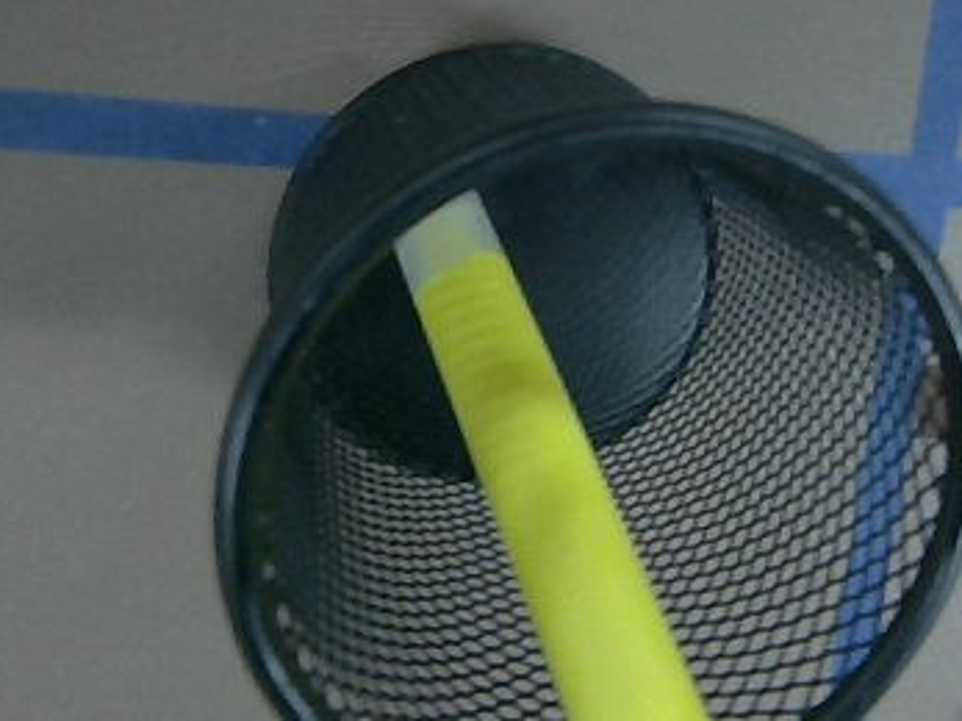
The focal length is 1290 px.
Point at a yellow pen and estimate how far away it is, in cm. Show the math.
Position in the image: (547, 522)
Edge pixels: (515, 568), (621, 522)
Apparent size = sqrt((621 - 515)^2 + (568 - 522)^2) = 116 px
Actual size: about 1.3 cm
Depth = focal length * actual size / apparent size = 1290 * 1.3 / 116 = 14.5 cm
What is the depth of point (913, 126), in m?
0.248
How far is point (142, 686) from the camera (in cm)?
23.2
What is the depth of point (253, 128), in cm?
21.7
